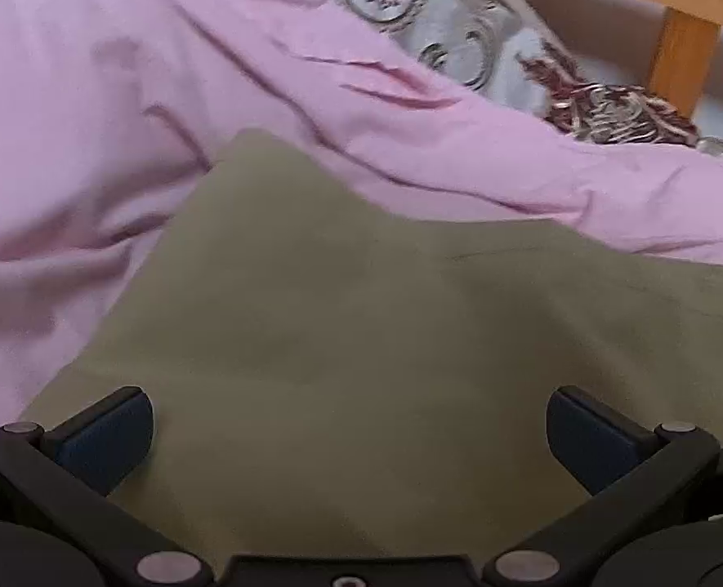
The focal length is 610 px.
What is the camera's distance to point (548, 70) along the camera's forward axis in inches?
16.10

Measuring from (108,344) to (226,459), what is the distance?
0.056 meters

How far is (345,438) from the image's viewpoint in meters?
0.192

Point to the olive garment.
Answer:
(474, 335)

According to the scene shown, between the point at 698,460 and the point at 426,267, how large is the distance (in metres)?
0.174

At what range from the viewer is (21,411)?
16.4 cm

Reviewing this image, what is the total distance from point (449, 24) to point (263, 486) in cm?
34.0

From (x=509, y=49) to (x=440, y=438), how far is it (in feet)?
1.055

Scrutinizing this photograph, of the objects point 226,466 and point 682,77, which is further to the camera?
point 682,77

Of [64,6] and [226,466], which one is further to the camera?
[64,6]

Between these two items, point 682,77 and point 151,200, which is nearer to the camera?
point 151,200

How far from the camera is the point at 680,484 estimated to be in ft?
0.254

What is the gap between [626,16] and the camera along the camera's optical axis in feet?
1.493

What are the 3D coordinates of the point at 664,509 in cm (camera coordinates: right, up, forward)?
(4.2, -3.1, 7.4)

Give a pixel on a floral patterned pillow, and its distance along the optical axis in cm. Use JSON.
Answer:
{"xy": [425, 9], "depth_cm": 38.9}

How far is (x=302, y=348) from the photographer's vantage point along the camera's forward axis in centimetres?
21.4

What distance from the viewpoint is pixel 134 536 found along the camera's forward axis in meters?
0.067

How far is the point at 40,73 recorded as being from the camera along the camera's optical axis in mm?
196

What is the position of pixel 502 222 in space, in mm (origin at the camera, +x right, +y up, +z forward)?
(66, 33, 282)
